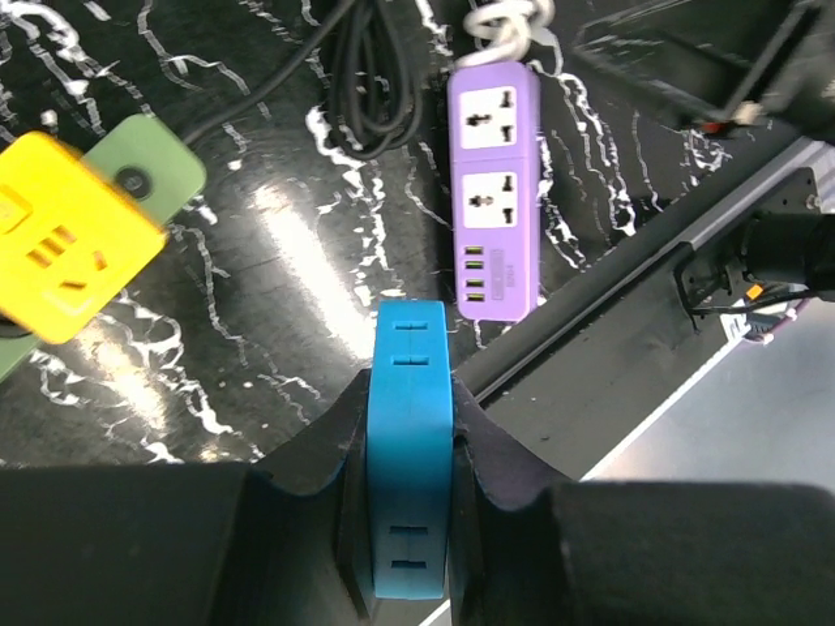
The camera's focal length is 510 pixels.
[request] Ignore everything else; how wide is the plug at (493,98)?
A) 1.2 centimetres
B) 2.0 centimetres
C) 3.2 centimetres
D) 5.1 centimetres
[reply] D) 5.1 centimetres
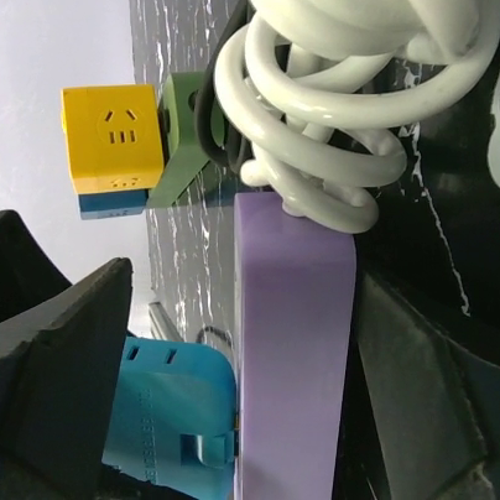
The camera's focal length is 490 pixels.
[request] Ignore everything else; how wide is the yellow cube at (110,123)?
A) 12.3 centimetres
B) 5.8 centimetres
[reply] B) 5.8 centimetres
